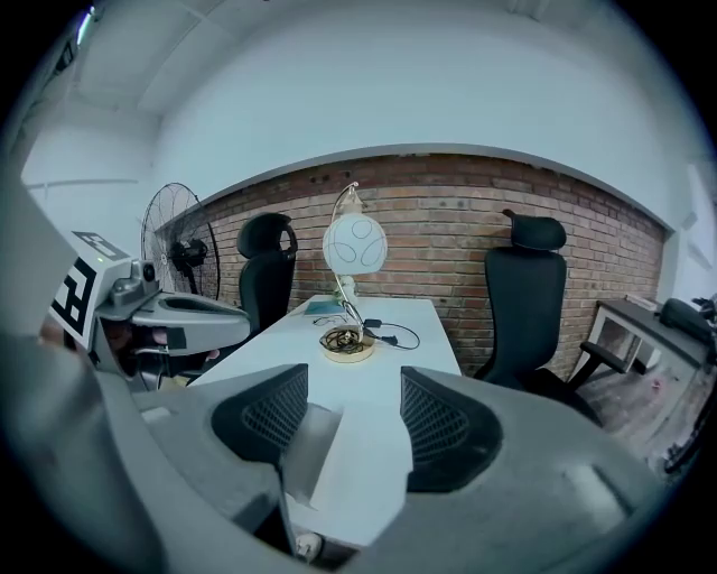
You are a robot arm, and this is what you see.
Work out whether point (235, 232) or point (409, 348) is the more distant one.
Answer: Farther: point (235, 232)
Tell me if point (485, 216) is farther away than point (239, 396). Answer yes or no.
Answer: yes
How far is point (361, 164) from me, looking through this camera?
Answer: About 73.1 centimeters.
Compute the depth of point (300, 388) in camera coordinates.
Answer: The camera is 9.5 centimeters from point (300, 388).
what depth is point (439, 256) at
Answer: The camera is 74.8 centimeters from point (439, 256).
